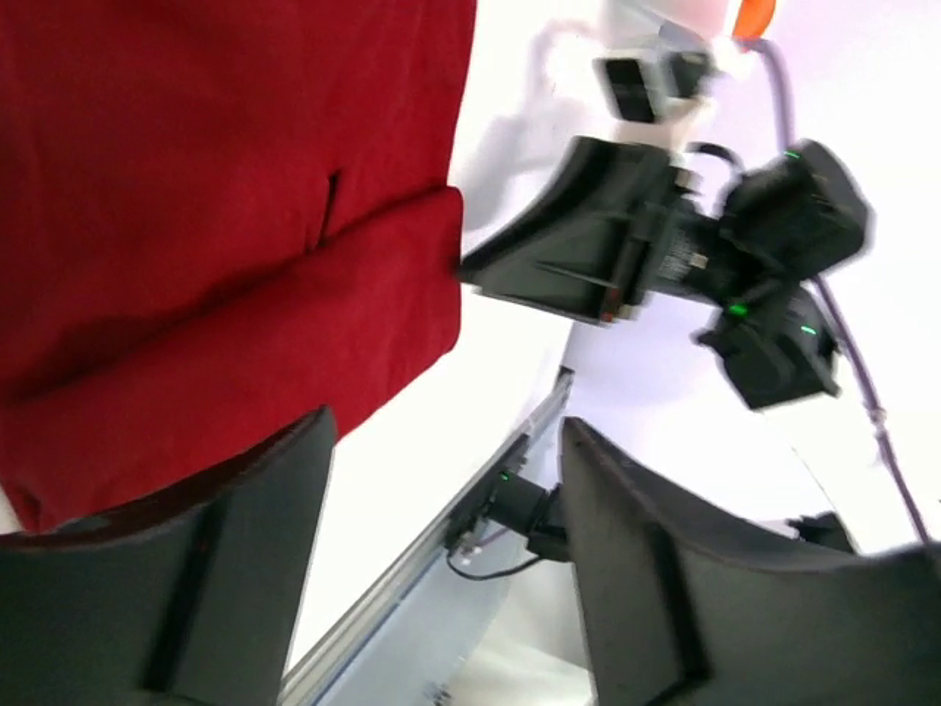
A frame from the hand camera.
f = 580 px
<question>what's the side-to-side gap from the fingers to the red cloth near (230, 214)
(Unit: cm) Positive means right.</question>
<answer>-7.8</answer>
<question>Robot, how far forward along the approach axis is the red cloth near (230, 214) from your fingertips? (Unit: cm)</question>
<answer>8.2</answer>
